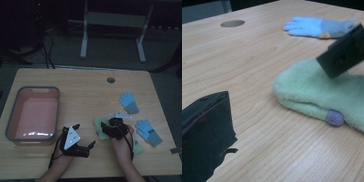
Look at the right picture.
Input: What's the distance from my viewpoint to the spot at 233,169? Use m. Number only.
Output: 0.150
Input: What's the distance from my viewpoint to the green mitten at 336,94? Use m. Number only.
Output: 0.173
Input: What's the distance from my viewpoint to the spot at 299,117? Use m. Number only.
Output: 0.184
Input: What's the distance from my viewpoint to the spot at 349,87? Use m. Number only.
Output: 0.176
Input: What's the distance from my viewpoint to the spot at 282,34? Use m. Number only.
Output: 0.360
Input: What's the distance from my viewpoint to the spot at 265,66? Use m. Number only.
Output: 0.274
